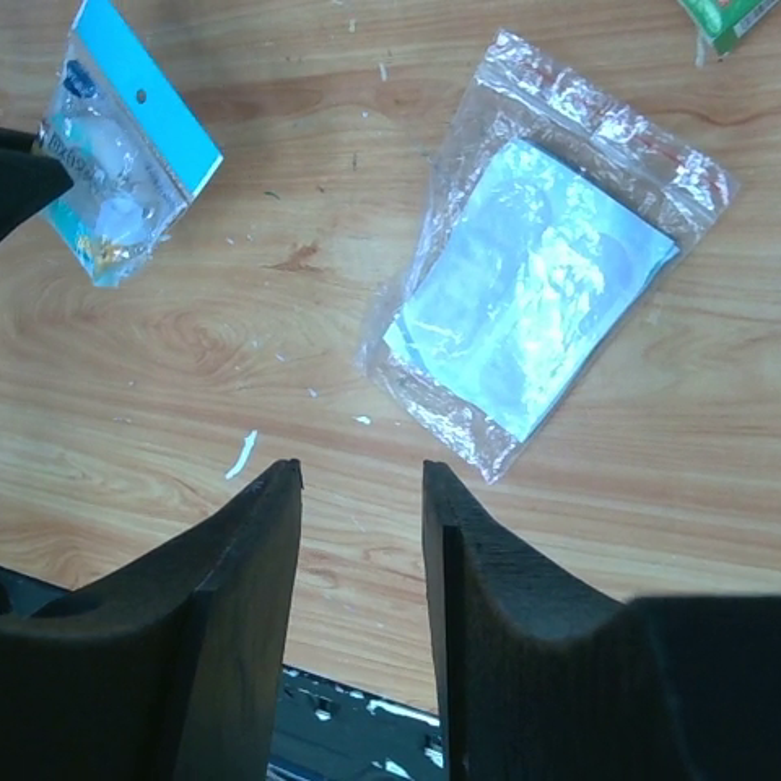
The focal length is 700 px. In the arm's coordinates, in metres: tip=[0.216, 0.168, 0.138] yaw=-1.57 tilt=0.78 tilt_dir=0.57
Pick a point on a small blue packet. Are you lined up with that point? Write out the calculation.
Small blue packet: pixel (122, 134)
Going straight down, the gripper lands at: (524, 374)
Offset right in the image ≈ -0.134 m
Offset up in the image ≈ 0.083 m
Image right, in the arm's axes = (cos(yaw), sin(yaw)) = (cos(-1.57), sin(-1.57)) = (0.001, -1.000)
Image up, in the arm's axes = (-sin(yaw), cos(yaw)) = (1.000, 0.001)
Move = offset right × image right + offset up × image up = -0.134 × (0.001, -1.000) + 0.083 × (1.000, 0.001) = (0.083, 0.134) m
Goal = tip + move = (0.216, 0.168) + (0.083, 0.134) = (0.299, 0.302) m
Length of the move = √(0.083² + 0.134²) = 0.158 m
Lined up (within 0.02 m)? 0.158 ≥ 0.02, so no
